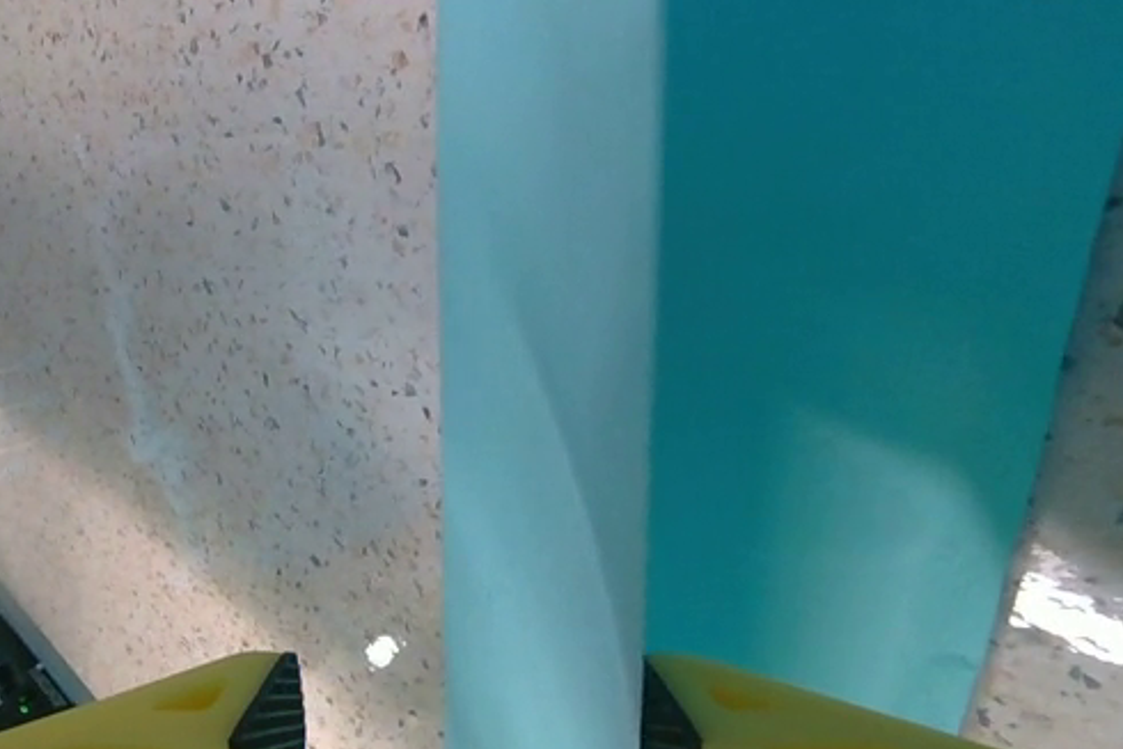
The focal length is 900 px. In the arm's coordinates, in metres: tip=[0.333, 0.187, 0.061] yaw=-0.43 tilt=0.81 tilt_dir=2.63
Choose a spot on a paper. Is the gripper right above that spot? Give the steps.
Paper: pixel (858, 218)
Going straight down, the gripper lands at: (706, 521)
Gap right in the image ≈ 0.014 m
Gap up in the image ≈ 0.044 m
Image right, in the arm's axes = (cos(yaw), sin(yaw)) = (cos(-0.43), sin(-0.43)) = (0.909, -0.417)
Image up, in the arm's axes = (-sin(yaw), cos(yaw)) = (0.417, 0.909)
Move = gap right · image right + gap up · image up = 0.014 · (0.909, -0.417) + 0.044 · (0.417, 0.909) = (0.031, 0.034) m
Goal = tip + move = (0.333, 0.187) + (0.031, 0.034) = (0.364, 0.221) m
Length of the move = √(0.031² + 0.034²) = 0.046 m
Lined up (within 0.02 m)? 0.046 ≥ 0.02, so no
